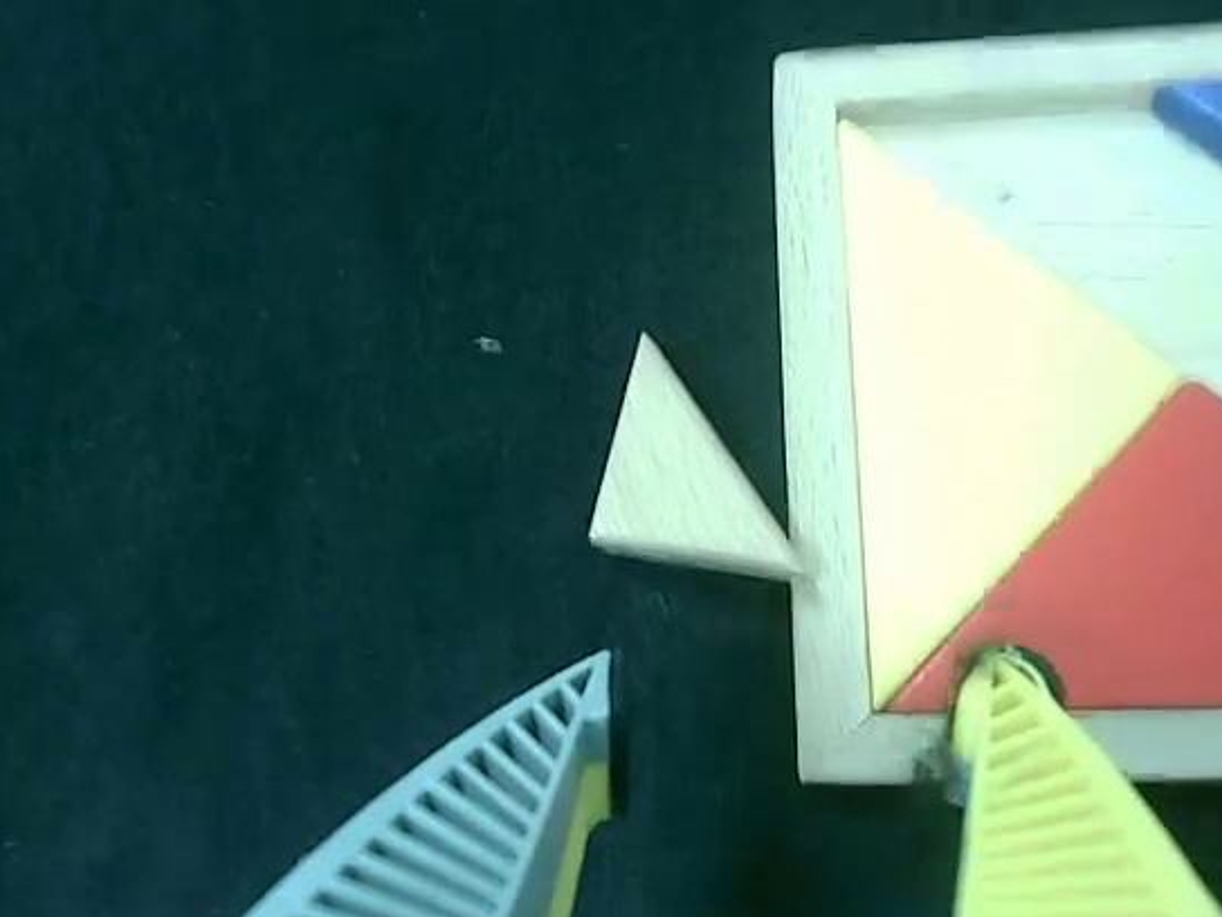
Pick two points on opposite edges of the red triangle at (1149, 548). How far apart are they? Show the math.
True size ~ 4.1 cm
Edges: (1147, 422), (1152, 707)
Apparent size = sqrt((1152 - 1147)**2 + (707 - 422)**2) = 285 px
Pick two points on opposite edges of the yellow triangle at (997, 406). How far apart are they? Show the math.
True size ~ 4.5 cm
Edges: (857, 414), (1164, 397)
Apparent size = sqrt((1164 - 857)**2 + (414 - 397)**2) = 307 px
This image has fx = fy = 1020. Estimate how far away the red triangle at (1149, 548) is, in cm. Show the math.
Distance = focal length * true size / apparent size = 1020 * 4.1 / 285 = 14.7 cm
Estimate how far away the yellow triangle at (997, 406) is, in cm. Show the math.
Distance = focal length * true size / apparent size = 1020 * 4.5 / 307 = 15.0 cm
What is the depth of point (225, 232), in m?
0.18
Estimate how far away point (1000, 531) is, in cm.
14.9
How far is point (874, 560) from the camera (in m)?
0.15
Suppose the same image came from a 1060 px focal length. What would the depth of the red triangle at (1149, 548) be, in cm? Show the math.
Distance = focal length * true size / apparent size = 1060 * 4.1 / 285 = 15.2 cm
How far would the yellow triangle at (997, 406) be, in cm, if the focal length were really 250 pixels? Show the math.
Distance = focal length * true size / apparent size = 250 * 4.5 / 307 = 3.7 cm
